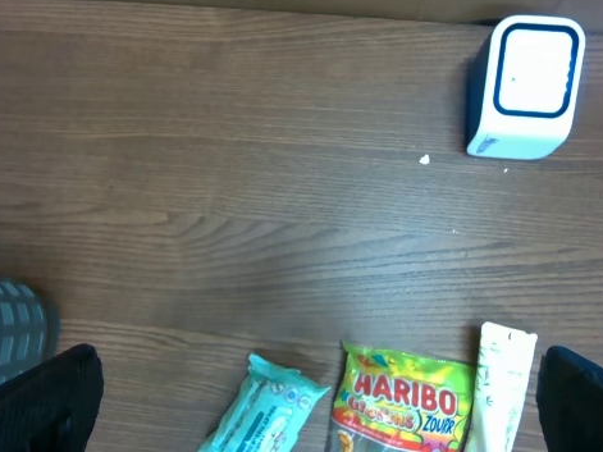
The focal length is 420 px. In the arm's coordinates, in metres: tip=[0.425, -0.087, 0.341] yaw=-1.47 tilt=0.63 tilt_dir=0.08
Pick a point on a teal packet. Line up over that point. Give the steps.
Teal packet: at (265, 418)
Where the gripper would land: (308, 313)
Gap right in the picture: about -0.039 m
Gap up in the picture: about -0.096 m
Picture right, in the arm's axes = (cos(yaw), sin(yaw)) = (cos(-1.47), sin(-1.47)) = (0.101, -0.995)
Picture up, in the arm's axes = (-sin(yaw), cos(yaw)) = (0.995, 0.101)
Move = gap right * picture right + gap up * picture up = -0.039 * (0.101, -0.995) + (-0.096) * (0.995, 0.101) = (-0.099, 0.029) m
New position = tip + move = (0.425, -0.087) + (-0.099, 0.029) = (0.326, -0.058) m
Distance to move = sqrt((-0.099)^2 + 0.029^2) = 0.103 m
Already lined up (within 0.02 m)? 0.103 >= 0.02, so no
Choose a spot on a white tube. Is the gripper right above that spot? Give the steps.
White tube: at (507, 343)
Where the gripper would land: (308, 313)
Gap right in the picture: about 0.193 m
Gap up in the picture: about -0.027 m
Picture right, in the arm's axes = (cos(yaw), sin(yaw)) = (cos(-1.47), sin(-1.47)) = (0.101, -0.995)
Picture up, in the arm's axes = (-sin(yaw), cos(yaw)) = (0.995, 0.101)
Move = gap right * picture right + gap up * picture up = 0.193 * (0.101, -0.995) + (-0.027) * (0.995, 0.101) = (-0.007, -0.195) m
New position = tip + move = (0.425, -0.087) + (-0.007, -0.195) = (0.418, -0.282) m
Distance to move = sqrt((-0.007)^2 + (-0.195)^2) = 0.195 m
Lined up (within 0.02 m)? 0.195 >= 0.02, so no
